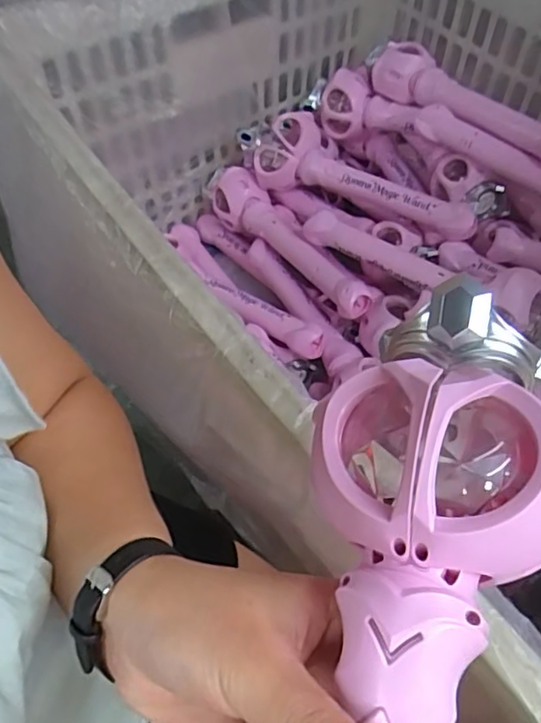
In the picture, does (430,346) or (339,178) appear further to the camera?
(339,178)

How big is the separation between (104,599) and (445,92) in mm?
776

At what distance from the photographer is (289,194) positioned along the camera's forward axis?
0.899 meters

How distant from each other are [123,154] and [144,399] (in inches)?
17.41

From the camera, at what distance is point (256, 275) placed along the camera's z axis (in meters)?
0.903

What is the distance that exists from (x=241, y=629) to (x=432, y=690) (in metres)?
0.064

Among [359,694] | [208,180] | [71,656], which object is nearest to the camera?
[359,694]

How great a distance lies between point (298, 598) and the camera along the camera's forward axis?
0.222 metres

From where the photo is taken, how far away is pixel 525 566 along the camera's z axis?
200mm

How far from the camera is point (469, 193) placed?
799 mm

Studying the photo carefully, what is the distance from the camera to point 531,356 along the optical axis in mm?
226

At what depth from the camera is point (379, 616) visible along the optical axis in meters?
0.189

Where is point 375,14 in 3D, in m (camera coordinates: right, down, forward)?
(0.151, -0.499, 0.836)

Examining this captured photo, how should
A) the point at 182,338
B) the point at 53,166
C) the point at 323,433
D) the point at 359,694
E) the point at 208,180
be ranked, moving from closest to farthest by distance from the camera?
the point at 359,694, the point at 323,433, the point at 182,338, the point at 53,166, the point at 208,180

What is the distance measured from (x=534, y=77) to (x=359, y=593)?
2.568 feet

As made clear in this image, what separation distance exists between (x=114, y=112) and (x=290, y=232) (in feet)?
0.898

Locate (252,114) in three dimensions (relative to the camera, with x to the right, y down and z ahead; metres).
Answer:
(-0.026, -0.362, 0.861)

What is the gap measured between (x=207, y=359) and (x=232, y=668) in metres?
0.232

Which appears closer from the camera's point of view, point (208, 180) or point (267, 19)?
point (267, 19)

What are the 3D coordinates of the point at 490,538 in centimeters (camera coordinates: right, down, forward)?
(7.0, 5.6, 18.8)

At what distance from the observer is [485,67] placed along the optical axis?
2.571ft

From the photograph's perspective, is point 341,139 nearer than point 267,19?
No

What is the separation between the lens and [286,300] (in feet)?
2.829
